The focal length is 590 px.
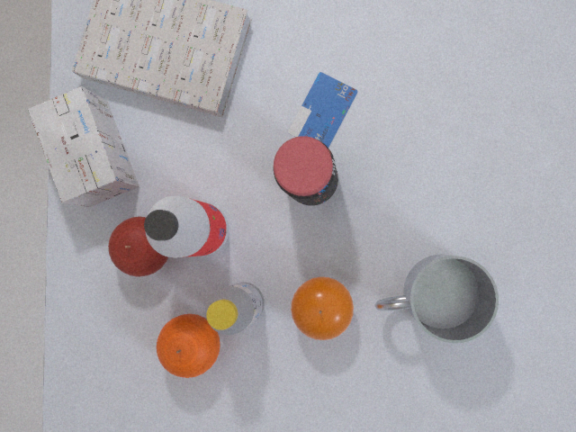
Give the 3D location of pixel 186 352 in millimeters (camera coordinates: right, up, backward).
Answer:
(-113, -152, -664)

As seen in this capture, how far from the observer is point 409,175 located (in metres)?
0.712

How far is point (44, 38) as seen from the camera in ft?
5.356

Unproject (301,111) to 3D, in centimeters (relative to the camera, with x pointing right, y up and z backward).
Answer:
(1.6, 13.0, -73.0)

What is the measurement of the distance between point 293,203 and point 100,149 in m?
0.233

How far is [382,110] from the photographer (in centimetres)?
71.9

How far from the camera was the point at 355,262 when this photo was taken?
71.4 cm

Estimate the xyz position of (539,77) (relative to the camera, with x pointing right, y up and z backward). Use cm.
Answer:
(30.3, 16.6, -70.0)

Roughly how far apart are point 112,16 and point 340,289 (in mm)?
431

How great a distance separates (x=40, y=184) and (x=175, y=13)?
104.8 centimetres

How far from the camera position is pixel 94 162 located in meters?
0.680

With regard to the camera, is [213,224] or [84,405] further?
[84,405]

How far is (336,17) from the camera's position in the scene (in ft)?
2.399

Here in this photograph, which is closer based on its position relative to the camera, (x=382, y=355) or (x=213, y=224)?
(x=213, y=224)

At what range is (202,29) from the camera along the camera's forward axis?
718 millimetres

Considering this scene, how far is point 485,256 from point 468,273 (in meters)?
0.029

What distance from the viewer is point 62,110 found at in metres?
0.688

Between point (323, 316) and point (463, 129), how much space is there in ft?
0.926

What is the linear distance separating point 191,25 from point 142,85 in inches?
3.69

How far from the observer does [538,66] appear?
701mm
